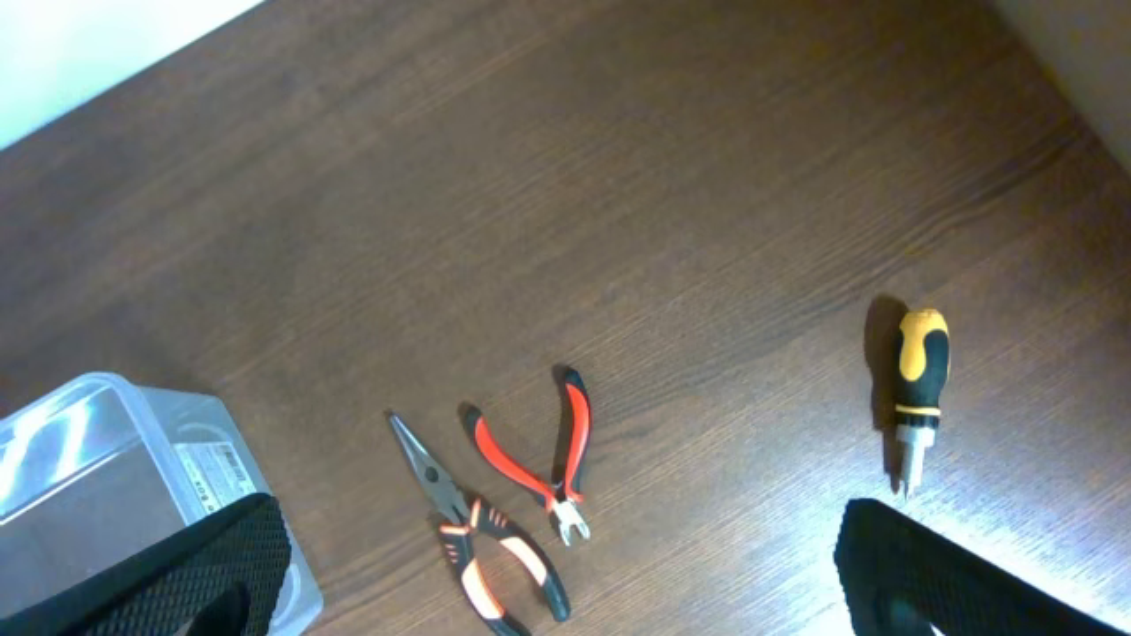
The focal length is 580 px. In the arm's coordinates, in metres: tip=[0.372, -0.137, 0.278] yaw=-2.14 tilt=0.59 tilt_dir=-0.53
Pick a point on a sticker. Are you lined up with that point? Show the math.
Sticker: pixel (209, 460)
Spot straight below the gripper: (573, 441)
Offset right in the picture ≈ -0.207 m
Offset up in the picture ≈ -0.010 m
Picture right, in the arm's axes = (cos(yaw), sin(yaw)) = (cos(-2.14), sin(-2.14)) = (-0.539, -0.842)
Picture up, in the arm's axes = (-sin(yaw), cos(yaw)) = (0.842, -0.539)
Move = offset right × picture right + offset up × picture up = -0.207 × (-0.539, -0.842) + (-0.010) × (0.842, -0.539) = (0.103, 0.180) m
Target = tip + move = (0.372, -0.137) + (0.103, 0.180) = (0.475, 0.043) m
Length of the move = √(0.103² + 0.180²) = 0.207 m
Lined up (within 0.02 m)? 0.207 ≥ 0.02, so no
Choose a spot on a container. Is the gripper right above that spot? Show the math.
Container: pixel (128, 460)
Spot straight below the gripper: (573, 441)
Offset right in the picture ≈ -0.301 m
Offset up in the picture ≈ -0.016 m
Picture right, in the arm's axes = (cos(yaw), sin(yaw)) = (cos(-2.14), sin(-2.14)) = (-0.539, -0.842)
Picture up, in the arm's axes = (-sin(yaw), cos(yaw)) = (0.842, -0.539)
Move = offset right × picture right + offset up × picture up = -0.301 × (-0.539, -0.842) + (-0.016) × (0.842, -0.539) = (0.149, 0.262) m
Target = tip + move = (0.372, -0.137) + (0.149, 0.262) = (0.521, 0.125) m
Length of the move = √(0.149² + 0.262²) = 0.301 m
Lined up (within 0.02 m)? 0.301 ≥ 0.02, so no
